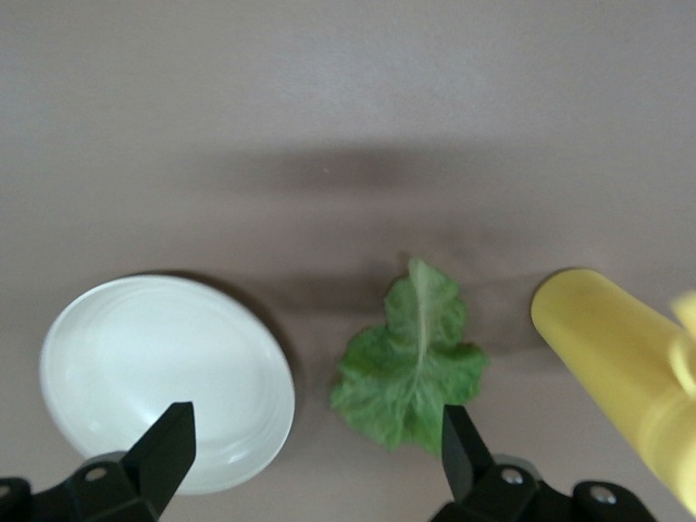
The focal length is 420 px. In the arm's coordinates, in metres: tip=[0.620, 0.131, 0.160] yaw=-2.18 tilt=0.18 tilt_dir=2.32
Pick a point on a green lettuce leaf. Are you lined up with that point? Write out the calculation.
Green lettuce leaf: pixel (405, 369)
Going straight down, the gripper lands at: (342, 279)
Offset right in the image ~ 0.047 m
Offset up in the image ~ -0.068 m
Image right, in the arm's axes = (cos(yaw), sin(yaw)) = (cos(-2.18), sin(-2.18)) = (-0.572, -0.820)
Image up, in the arm's axes = (-sin(yaw), cos(yaw)) = (0.820, -0.572)
Move = offset right * image right + offset up * image up = 0.047 * (-0.572, -0.820) + (-0.068) * (0.820, -0.572) = (-0.083, 0.000) m
Goal = tip + move = (0.620, 0.131) + (-0.083, 0.000) = (0.537, 0.131) m
Distance to move = sqrt((-0.083)**2 + 0.000**2) = 0.083 m
Lined up (within 0.02 m)? 0.083 >= 0.02, so no
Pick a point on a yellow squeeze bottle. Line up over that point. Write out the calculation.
Yellow squeeze bottle: pixel (629, 356)
Going straight down, the gripper lands at: (342, 279)
Offset right in the image ~ 0.155 m
Offset up in the image ~ -0.008 m
Image right, in the arm's axes = (cos(yaw), sin(yaw)) = (cos(-2.18), sin(-2.18)) = (-0.572, -0.820)
Image up, in the arm's axes = (-sin(yaw), cos(yaw)) = (0.820, -0.572)
Move = offset right * image right + offset up * image up = 0.155 * (-0.572, -0.820) + (-0.008) * (0.820, -0.572) = (-0.095, -0.123) m
Goal = tip + move = (0.620, 0.131) + (-0.095, -0.123) = (0.525, 0.008) m
Distance to move = sqrt((-0.095)**2 + (-0.123)**2) = 0.155 m
Lined up before moving (within 0.02 m)? 0.155 >= 0.02, so no
